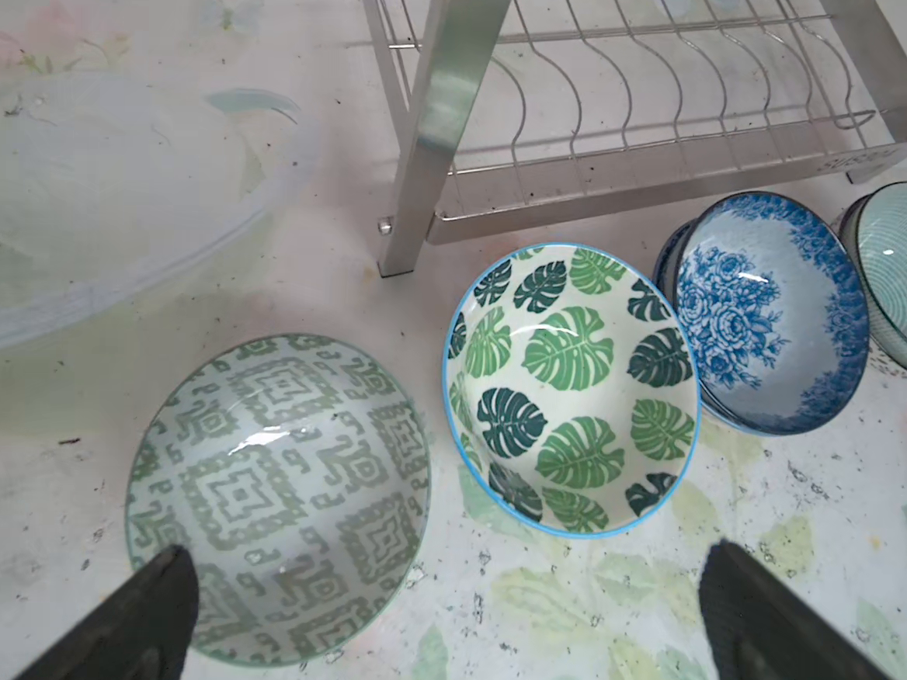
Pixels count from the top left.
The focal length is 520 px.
Q: Answer with one object name: which is farther from the gripper's fingertips, the blue floral bowl at pixel [768, 316] or the grey-green patterned bowl at pixel [283, 493]?
A: the blue floral bowl
Q: For the leaf-print bowl at pixel [574, 388] to reach the location of the grey-green patterned bowl at pixel [283, 493], what distances along the camera's left/right, up/down and forward/back are needed? (in m)
A: 0.148 m to the left / 0.043 m down / 0.027 m back
